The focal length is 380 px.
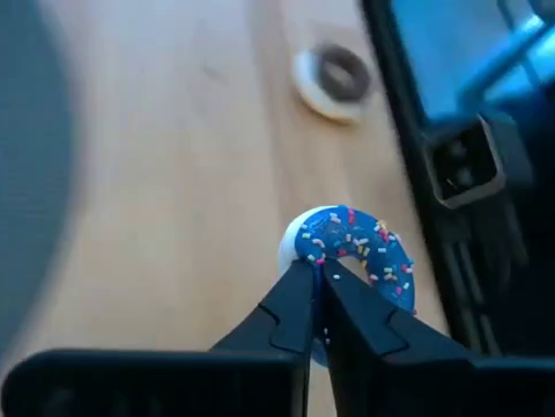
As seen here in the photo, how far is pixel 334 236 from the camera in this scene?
0.368ft

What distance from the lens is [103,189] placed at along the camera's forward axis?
0.598 ft

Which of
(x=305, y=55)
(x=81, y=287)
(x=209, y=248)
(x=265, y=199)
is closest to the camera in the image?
(x=81, y=287)

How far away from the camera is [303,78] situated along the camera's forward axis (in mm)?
233

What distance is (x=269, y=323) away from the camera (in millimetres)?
67

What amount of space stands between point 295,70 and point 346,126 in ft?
0.17

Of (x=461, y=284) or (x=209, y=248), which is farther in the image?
(x=461, y=284)

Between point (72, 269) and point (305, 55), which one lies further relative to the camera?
point (305, 55)

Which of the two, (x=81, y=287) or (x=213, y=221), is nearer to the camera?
(x=81, y=287)

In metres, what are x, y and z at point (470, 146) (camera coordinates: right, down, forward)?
(0.109, -0.035, 0.214)

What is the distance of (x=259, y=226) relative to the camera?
20.4cm

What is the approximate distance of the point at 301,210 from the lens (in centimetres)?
21.7

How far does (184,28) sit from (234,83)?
4.8 cm

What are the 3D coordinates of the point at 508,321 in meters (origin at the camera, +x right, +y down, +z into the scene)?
(0.141, 0.069, 0.228)

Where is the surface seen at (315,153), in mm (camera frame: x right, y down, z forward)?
(23, -34, 236)

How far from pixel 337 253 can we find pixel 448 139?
6.00 inches

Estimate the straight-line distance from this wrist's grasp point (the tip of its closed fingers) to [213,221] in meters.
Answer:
0.10

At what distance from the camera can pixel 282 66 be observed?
0.830 ft

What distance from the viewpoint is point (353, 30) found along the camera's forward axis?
11.50 inches

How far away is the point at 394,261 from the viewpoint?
115 mm

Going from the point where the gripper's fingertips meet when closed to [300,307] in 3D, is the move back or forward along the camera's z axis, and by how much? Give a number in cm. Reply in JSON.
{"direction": "back", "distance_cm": 3.5}

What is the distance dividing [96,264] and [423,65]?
0.981ft

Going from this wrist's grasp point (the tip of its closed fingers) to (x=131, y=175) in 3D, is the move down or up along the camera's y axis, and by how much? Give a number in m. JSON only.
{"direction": "up", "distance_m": 0.037}

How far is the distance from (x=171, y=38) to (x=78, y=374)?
234 millimetres

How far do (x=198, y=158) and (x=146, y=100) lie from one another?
0.145 ft

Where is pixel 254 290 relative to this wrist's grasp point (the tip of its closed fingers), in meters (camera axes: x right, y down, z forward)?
(-0.020, 0.022, 0.082)

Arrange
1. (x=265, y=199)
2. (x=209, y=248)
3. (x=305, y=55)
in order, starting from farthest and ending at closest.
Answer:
(x=305, y=55) → (x=265, y=199) → (x=209, y=248)
